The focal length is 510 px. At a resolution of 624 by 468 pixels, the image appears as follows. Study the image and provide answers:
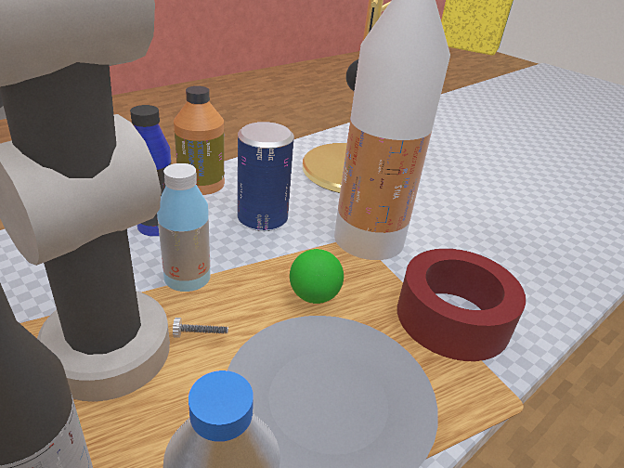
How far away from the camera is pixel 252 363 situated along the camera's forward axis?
448 millimetres

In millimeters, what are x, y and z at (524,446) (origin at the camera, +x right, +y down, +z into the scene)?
(570, 571, 1396)

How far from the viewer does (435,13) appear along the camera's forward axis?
47.7 centimetres

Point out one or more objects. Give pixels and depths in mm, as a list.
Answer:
- bottle (201, 139): 647 mm
- bolt (195, 329): 474 mm

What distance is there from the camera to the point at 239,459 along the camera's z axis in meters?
0.24

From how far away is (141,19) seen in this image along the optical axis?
281mm

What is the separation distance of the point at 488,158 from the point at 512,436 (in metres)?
0.91

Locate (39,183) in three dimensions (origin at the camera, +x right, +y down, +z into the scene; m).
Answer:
(-0.167, -0.031, 0.302)

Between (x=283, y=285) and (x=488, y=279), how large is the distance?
0.704 feet

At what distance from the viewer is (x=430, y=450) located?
1.342ft

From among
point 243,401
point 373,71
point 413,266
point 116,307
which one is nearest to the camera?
point 243,401

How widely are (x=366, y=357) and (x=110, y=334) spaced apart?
0.746ft

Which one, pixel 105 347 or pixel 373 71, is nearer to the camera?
pixel 105 347

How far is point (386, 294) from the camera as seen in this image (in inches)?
21.97

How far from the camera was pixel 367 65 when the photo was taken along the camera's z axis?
496 mm

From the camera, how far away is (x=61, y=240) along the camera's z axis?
0.32 metres

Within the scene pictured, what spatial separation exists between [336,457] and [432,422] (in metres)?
0.08
